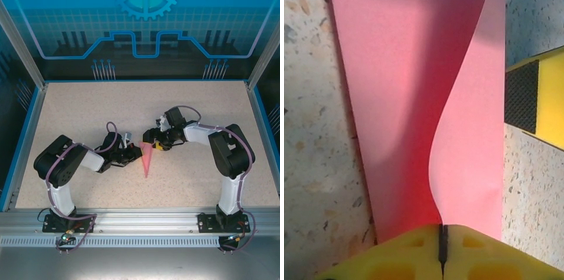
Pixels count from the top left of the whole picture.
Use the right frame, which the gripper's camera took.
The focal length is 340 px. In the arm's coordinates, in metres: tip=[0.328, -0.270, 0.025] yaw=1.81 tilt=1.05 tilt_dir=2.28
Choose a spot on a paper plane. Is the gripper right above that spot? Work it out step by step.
Paper plane: at (414, 86)
Spot straight below the gripper: (401, 231)
Error right in the picture ≈ -0.002 m
Error up in the picture ≈ 0.044 m
Picture right, in the arm's axes = (cos(yaw), sin(yaw)) = (cos(1.81), sin(1.81)) = (-0.237, 0.972)
Picture up, in the arm's axes = (-sin(yaw), cos(yaw)) = (-0.972, -0.237)
Move = error right * picture right + error up * picture up = -0.002 * (-0.237, 0.972) + 0.044 * (-0.972, -0.237) = (-0.042, -0.012) m
Goal = tip + move = (0.328, -0.270) + (-0.042, -0.012) = (0.286, -0.282) m
Distance to move = sqrt((-0.042)^2 + (-0.012)^2) = 0.044 m
Lined up (within 0.02 m)? 0.044 >= 0.02, so no
